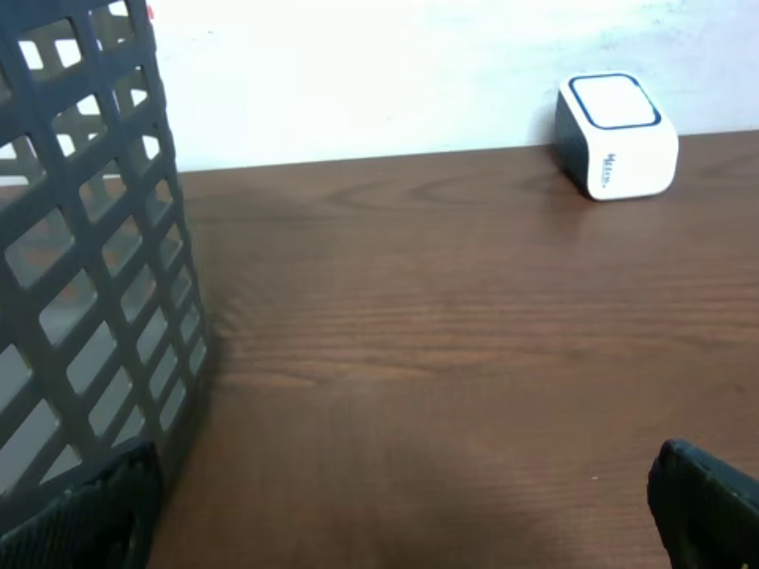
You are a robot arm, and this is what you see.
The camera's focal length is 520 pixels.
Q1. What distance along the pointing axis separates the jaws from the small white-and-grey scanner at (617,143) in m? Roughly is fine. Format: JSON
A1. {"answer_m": 0.39}

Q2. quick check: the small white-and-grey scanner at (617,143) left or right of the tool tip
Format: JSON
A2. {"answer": "right"}

